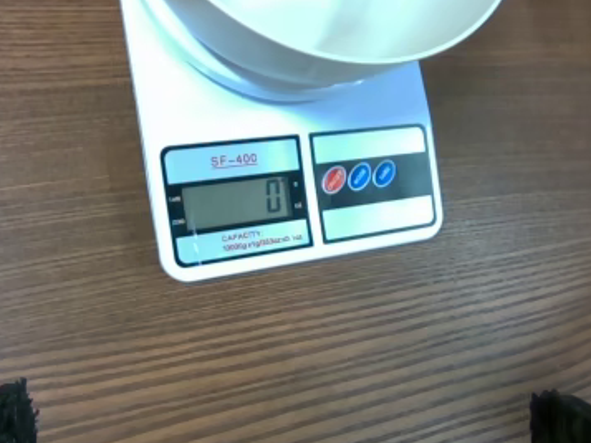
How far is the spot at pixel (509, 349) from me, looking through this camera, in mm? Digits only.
311
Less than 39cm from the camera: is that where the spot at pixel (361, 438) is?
Yes
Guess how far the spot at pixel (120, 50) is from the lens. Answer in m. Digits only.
0.264
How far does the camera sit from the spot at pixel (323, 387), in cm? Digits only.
27.2
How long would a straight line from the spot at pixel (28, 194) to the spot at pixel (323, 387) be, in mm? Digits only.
168
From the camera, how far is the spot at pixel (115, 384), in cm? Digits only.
24.1
